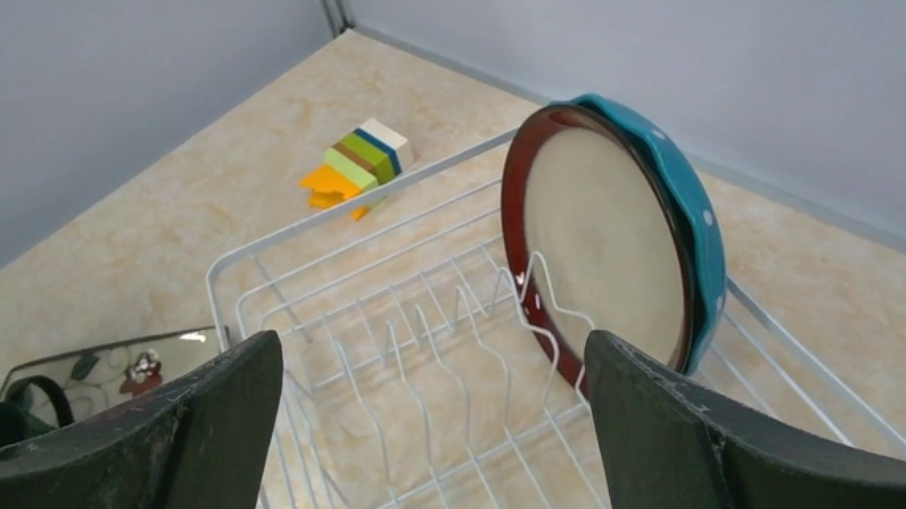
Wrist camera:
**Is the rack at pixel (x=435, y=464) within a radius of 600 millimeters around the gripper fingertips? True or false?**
True

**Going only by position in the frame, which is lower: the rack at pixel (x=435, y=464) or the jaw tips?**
The rack at pixel (x=435, y=464)

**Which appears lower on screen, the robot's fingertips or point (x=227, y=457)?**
Point (x=227, y=457)

